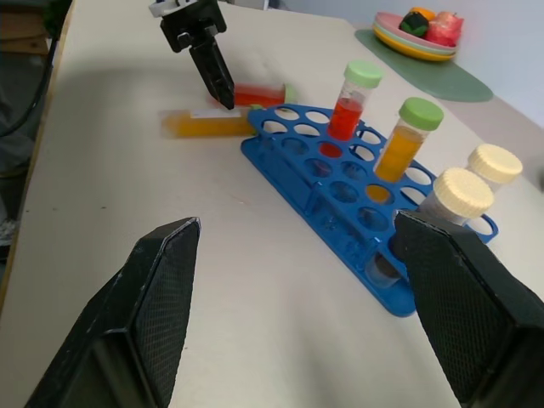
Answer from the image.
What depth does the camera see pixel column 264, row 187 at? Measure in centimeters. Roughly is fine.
34 cm

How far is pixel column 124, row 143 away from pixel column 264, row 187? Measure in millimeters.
149 mm

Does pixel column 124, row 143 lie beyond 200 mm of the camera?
Yes

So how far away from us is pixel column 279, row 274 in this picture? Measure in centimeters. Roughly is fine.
27 cm

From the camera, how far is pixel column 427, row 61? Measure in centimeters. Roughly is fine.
72 cm

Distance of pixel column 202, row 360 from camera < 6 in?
No

